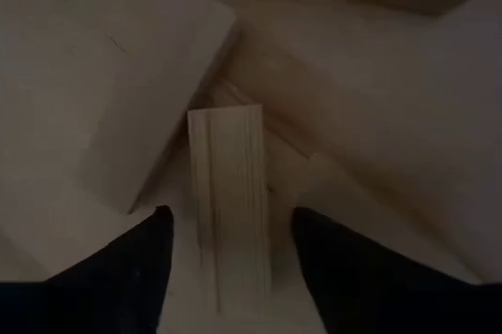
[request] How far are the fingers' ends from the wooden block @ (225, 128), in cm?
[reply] 3.5 cm.
